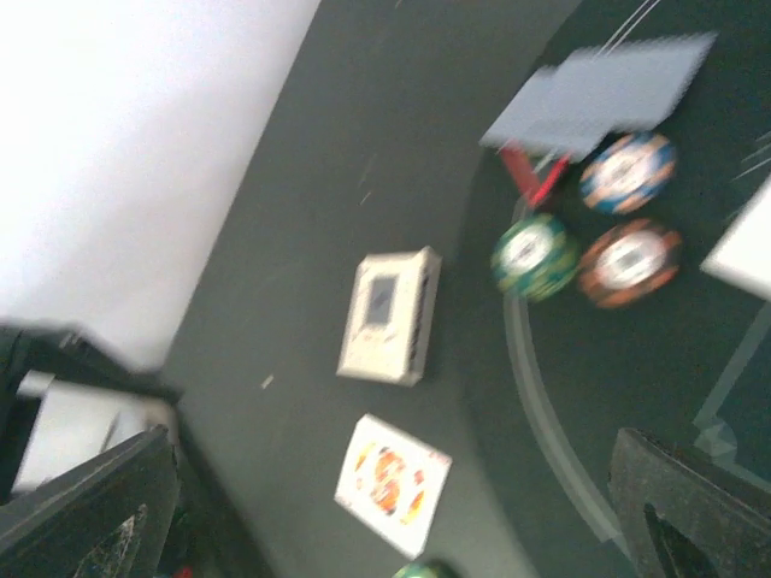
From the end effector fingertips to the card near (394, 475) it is 24.4 centimetres.
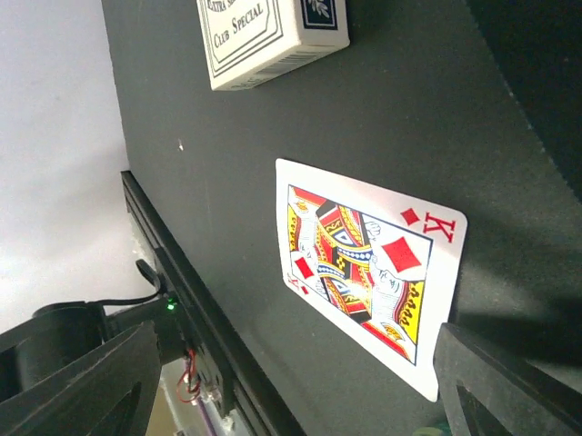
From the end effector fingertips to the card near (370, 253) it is 3.8 centimetres.
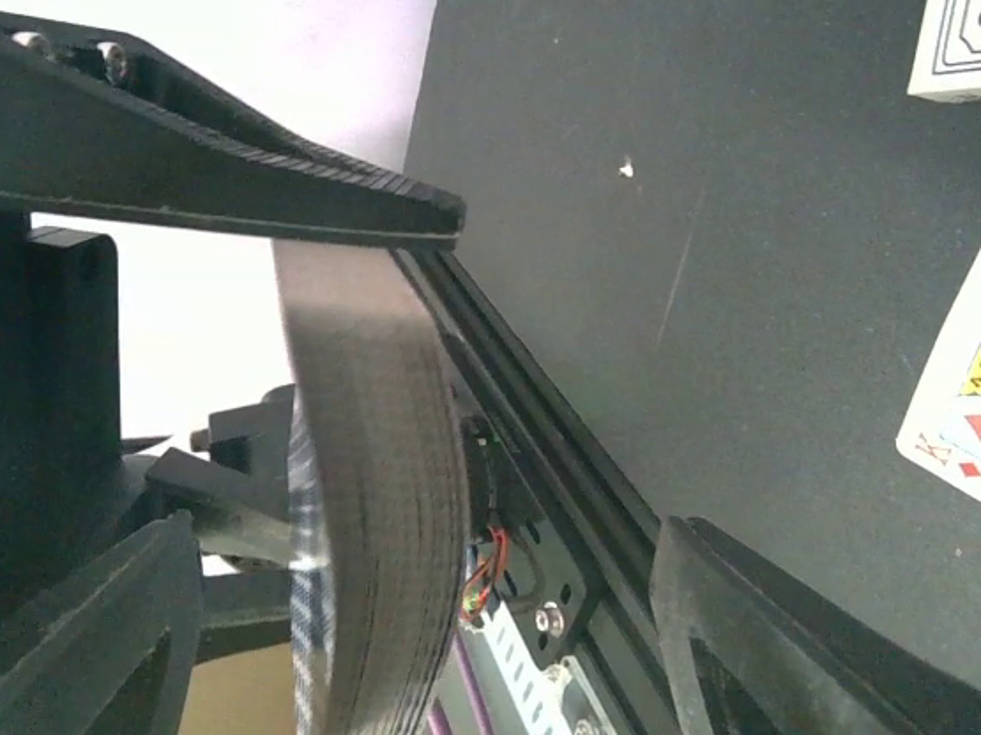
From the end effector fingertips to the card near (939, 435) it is 15.5 centimetres.
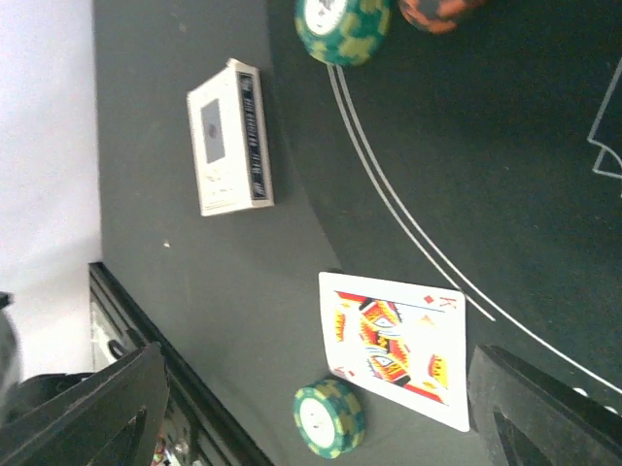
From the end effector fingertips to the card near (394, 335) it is 9.7 centimetres.
